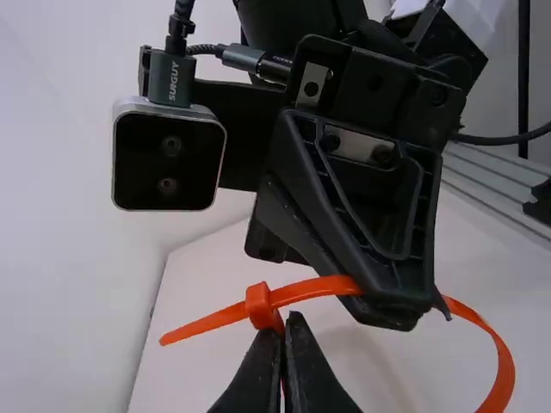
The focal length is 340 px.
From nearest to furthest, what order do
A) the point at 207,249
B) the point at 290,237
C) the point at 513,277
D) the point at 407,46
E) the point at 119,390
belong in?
the point at 290,237 < the point at 407,46 < the point at 513,277 < the point at 119,390 < the point at 207,249

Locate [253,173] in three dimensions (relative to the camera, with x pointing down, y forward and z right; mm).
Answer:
(-18, 162, -14)

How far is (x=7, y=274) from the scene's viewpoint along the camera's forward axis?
447 mm

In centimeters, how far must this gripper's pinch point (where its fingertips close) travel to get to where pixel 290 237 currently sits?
3.1

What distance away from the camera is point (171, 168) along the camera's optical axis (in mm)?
135

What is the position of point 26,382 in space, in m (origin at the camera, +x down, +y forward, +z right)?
(0.211, 0.408, -0.314)

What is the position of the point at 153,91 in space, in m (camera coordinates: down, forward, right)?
(-0.045, 0.128, -0.049)

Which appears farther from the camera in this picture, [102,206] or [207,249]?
[207,249]

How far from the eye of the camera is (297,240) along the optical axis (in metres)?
0.107

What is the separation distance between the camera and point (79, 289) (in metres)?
0.563

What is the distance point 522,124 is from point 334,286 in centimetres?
93.5

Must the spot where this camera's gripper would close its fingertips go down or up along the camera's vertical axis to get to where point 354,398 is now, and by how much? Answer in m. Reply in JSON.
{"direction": "down", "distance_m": 0.190}

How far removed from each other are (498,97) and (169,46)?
3.160ft

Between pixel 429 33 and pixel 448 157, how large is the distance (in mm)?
586

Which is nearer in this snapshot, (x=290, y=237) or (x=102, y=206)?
(x=290, y=237)

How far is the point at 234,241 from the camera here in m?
0.860

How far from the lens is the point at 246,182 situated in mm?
164

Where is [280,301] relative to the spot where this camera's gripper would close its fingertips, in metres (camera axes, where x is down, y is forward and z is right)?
(-0.012, -0.014, -0.001)

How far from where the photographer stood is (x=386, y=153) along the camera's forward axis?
0.424 feet

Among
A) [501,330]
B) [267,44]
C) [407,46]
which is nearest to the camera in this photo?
[267,44]

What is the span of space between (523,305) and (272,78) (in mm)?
434

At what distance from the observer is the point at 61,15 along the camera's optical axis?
693 millimetres

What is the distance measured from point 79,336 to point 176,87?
0.536 metres

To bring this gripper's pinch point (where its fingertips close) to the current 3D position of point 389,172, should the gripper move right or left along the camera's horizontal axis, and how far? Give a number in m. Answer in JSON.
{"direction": "right", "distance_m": 0.039}

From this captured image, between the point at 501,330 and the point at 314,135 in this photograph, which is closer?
the point at 314,135

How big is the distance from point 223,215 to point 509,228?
0.671 metres

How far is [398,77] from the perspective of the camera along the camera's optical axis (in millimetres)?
131
